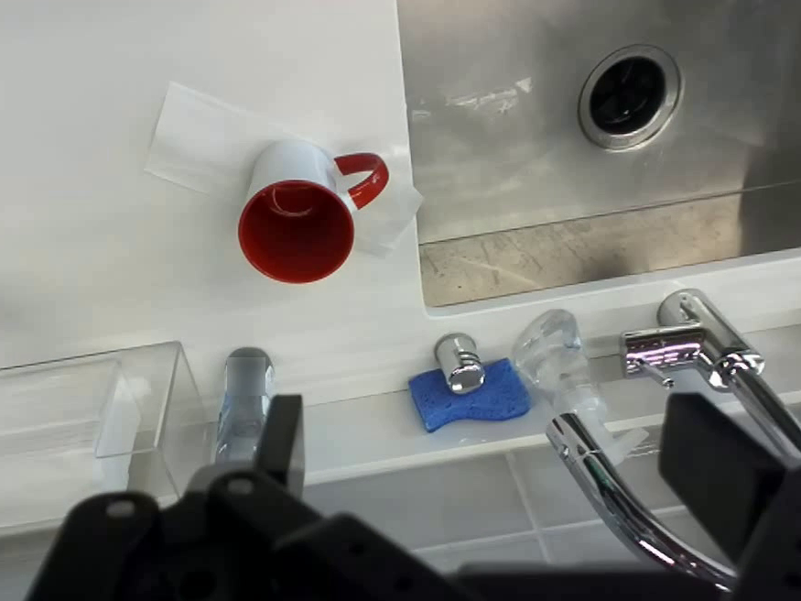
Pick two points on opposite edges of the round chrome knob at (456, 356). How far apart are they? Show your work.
Real span ~ 6.7 cm
Endpoints: (449, 333), (469, 392)
Apparent span = sqrt((469 - 449)**2 + (392 - 333)**2) = 62 px
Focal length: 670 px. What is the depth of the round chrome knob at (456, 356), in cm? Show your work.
Distance from the camera = focal length * real span / apparent span = 670 * 6.7 / 62 = 72.4 cm
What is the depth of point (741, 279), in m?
0.73
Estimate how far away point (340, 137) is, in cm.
58.3
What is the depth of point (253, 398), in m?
0.63
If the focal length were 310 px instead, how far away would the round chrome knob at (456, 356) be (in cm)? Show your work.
Distance from the camera = focal length * real span / apparent span = 310 * 6.7 / 62 = 33.5 cm
